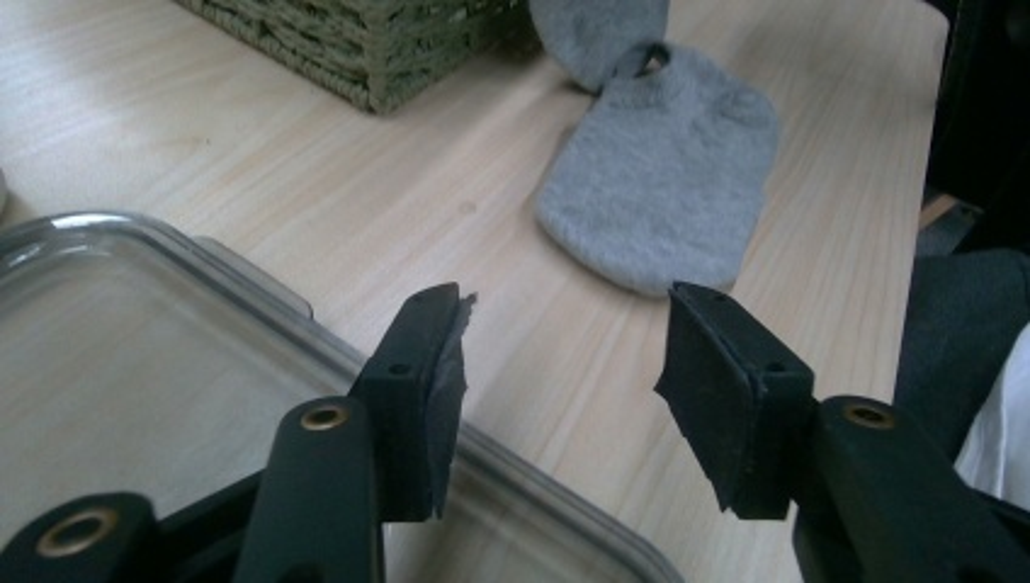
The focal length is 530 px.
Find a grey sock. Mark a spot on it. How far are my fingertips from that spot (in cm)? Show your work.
Where the fingertips would meet: pixel (563, 321), depth ≈ 11.2 cm
Grey sock: pixel (649, 200), depth ≈ 19.7 cm
Forward = object depth - fingertip depth = 19.7 - 11.2 = 8.5 cm
Right of the fingertips ≈ 4.0 cm
Down from the fingertips ≈ -4.0 cm
Straight-line distance = √(forward² + right² + down²) = √(8.5² + 4.0² + (-4.0)²) = 10.2 cm
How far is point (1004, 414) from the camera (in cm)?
22.5
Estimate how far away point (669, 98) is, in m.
0.235
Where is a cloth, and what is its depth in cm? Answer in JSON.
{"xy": [992, 465], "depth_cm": 21.3}
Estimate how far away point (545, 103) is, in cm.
22.2
